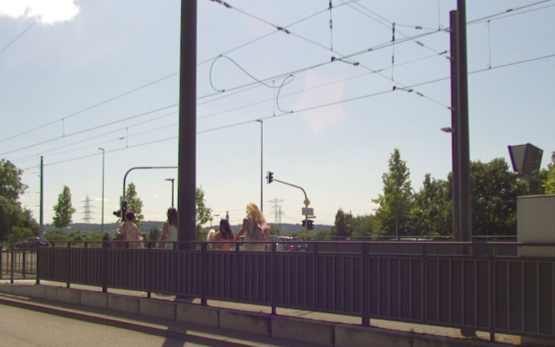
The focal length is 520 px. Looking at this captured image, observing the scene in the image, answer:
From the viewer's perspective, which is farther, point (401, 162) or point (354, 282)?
point (401, 162)

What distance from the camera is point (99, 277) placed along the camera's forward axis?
9705 millimetres

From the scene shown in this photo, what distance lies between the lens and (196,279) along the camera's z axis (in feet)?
26.3

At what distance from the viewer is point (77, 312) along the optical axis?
367 inches

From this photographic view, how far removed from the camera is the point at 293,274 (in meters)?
6.65

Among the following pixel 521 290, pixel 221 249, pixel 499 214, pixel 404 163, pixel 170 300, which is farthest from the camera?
pixel 499 214

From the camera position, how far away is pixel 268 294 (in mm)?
6910

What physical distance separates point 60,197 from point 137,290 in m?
64.8

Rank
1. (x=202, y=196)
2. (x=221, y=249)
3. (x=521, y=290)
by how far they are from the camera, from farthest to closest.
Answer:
(x=202, y=196)
(x=221, y=249)
(x=521, y=290)

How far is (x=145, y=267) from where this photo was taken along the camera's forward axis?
882cm

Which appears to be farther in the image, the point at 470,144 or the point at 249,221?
the point at 249,221

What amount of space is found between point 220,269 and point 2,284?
9889mm

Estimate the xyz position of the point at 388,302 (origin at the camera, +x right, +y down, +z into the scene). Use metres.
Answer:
(1.24, 1.40, 5.76)

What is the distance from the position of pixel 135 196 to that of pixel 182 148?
183 ft

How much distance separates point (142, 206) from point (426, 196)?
36214 millimetres

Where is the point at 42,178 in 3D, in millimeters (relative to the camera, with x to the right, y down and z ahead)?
(-31996, 705, 70474)

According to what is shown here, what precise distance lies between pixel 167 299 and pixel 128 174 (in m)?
22.8

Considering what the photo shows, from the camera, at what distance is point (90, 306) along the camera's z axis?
9.55 metres

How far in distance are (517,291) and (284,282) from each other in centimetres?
292

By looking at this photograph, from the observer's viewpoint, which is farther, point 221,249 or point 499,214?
point 499,214

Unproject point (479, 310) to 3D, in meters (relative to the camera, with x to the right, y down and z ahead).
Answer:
(1.98, 1.30, 5.10)

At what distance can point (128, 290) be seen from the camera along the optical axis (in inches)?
353

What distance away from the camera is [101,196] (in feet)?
207
